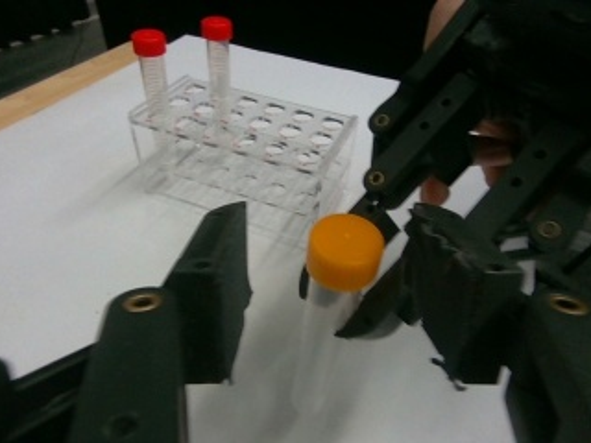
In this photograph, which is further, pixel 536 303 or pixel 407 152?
pixel 407 152

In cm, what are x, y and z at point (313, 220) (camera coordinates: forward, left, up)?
(28.7, -1.2, 0.1)

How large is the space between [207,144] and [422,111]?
0.174 meters

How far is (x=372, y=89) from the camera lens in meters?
0.499

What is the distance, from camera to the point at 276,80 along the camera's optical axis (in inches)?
20.03

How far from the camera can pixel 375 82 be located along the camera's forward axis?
0.514 metres

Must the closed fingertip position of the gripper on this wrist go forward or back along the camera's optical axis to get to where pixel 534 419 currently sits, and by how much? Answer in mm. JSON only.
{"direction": "back", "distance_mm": 53}

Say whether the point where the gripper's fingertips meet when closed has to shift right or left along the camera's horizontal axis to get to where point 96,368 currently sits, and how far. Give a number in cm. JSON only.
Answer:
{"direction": "left", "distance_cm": 3.7}

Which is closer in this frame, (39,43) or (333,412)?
(333,412)

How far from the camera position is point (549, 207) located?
113 millimetres

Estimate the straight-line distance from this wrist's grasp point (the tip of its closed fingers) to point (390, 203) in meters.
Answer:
0.047

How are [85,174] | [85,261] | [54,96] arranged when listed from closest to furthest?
[85,261], [85,174], [54,96]

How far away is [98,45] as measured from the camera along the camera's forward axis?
214.4cm

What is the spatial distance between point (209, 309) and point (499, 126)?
0.144 m

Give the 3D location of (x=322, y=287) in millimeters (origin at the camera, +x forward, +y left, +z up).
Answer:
(115, -8, -19)

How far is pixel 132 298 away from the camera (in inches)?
2.87

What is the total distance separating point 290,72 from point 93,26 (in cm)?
237.7

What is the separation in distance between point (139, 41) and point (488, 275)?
0.865 ft

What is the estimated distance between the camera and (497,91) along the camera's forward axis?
0.140 metres

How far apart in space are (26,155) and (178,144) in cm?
18.2

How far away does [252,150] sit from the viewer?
0.906ft

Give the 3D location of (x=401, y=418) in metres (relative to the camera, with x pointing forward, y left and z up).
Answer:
(0.215, -0.057, -0.106)

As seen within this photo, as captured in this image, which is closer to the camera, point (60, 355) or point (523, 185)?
point (523, 185)

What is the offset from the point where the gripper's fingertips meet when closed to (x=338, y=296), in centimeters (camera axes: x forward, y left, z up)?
(0.2, -0.4, -1.4)

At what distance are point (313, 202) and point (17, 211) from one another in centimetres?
23.7

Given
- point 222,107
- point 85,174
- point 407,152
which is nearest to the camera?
point 407,152

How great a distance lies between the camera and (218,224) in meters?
0.094
